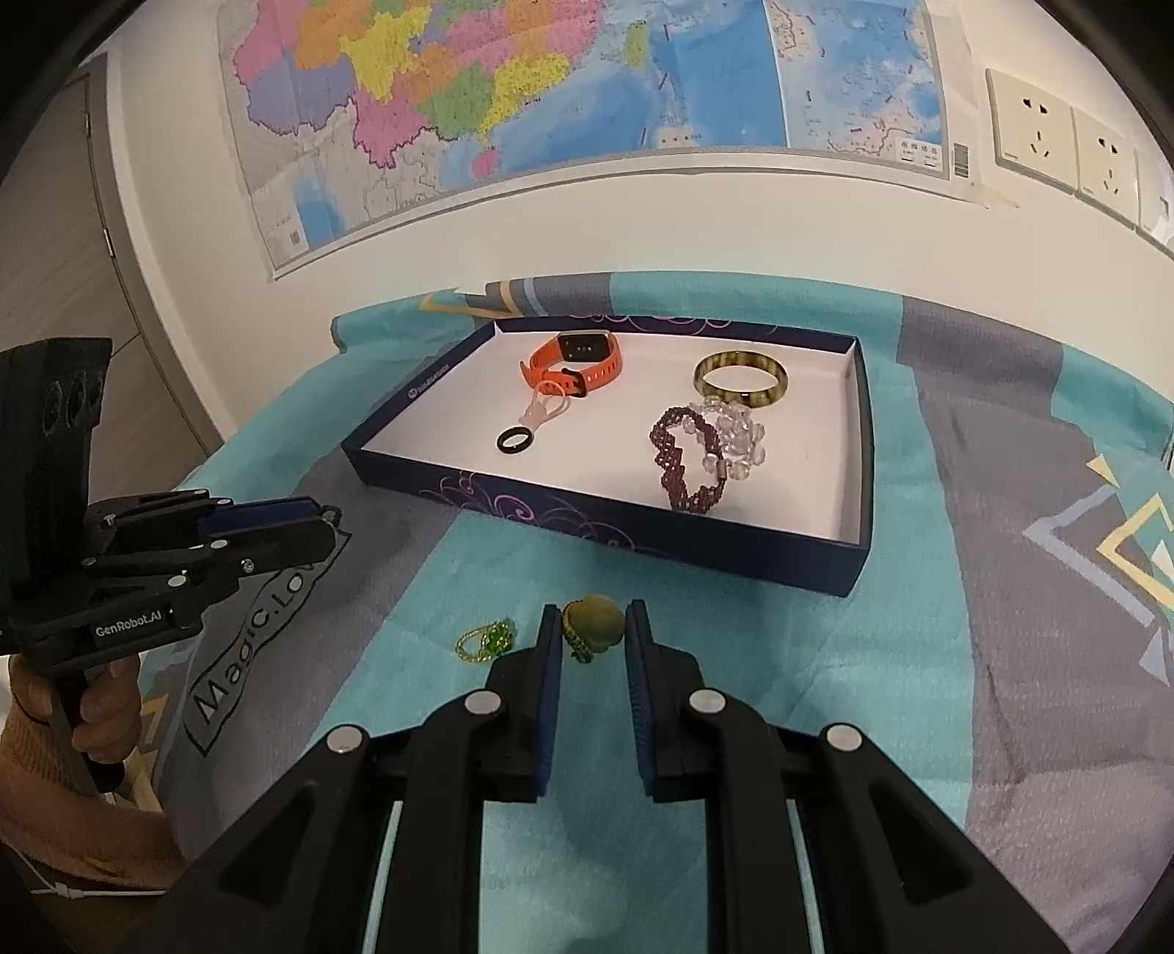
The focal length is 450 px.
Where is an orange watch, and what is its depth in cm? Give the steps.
Location: (596, 349)
Opposite edges: (520, 368), (621, 361)
Span in the image = sqrt((621 - 520)^2 + (368 - 361)^2) = 101 px
Real span ≈ 7.2 cm
Depth = focal length * real span / span in the image = 450 * 7.2 / 101 = 32.1 cm
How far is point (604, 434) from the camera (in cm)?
26.2
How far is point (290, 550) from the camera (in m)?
0.145
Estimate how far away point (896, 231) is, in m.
0.242
